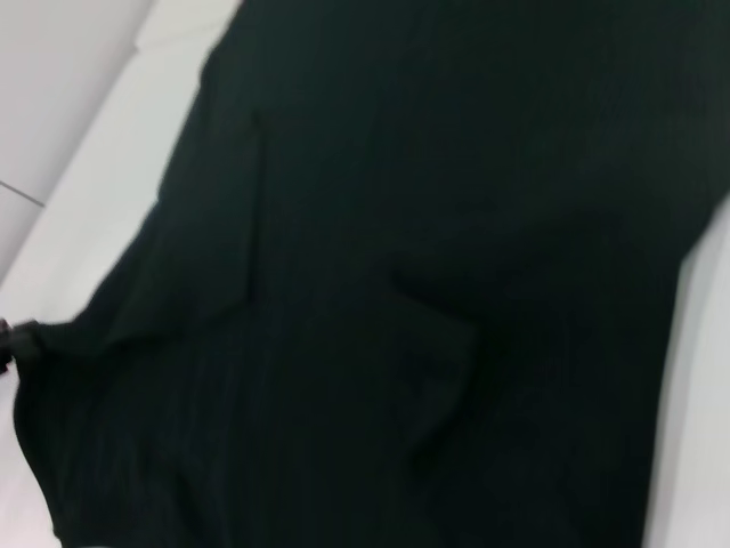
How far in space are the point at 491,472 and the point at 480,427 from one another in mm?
19

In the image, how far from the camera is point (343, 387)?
344mm

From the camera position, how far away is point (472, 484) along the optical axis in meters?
0.275

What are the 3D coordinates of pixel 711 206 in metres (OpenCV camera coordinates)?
(0.128, -0.026, 0.263)

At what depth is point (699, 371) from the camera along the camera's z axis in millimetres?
243

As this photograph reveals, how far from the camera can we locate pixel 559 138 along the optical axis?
0.326 meters

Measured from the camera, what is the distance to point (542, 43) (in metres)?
0.363

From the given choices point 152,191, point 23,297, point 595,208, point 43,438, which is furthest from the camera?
point 23,297

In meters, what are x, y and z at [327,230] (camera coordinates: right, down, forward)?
(-0.026, -0.027, 0.413)

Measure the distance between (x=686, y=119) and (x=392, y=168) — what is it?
162mm

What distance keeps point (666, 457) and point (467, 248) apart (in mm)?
132

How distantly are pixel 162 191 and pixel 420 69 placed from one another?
267mm

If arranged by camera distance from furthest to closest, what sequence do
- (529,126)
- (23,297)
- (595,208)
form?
(23,297)
(529,126)
(595,208)

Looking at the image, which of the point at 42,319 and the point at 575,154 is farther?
the point at 42,319

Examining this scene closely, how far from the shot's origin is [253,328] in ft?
1.366

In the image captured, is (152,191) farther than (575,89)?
Yes

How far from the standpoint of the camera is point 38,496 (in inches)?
19.58

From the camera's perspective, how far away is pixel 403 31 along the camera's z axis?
0.456m

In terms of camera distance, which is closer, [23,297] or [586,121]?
[586,121]

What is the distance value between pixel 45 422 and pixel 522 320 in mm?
401

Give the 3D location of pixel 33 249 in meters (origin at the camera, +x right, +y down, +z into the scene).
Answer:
(-0.365, -0.028, 0.752)

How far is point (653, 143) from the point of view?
291 mm

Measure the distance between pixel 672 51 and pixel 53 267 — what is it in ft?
1.955
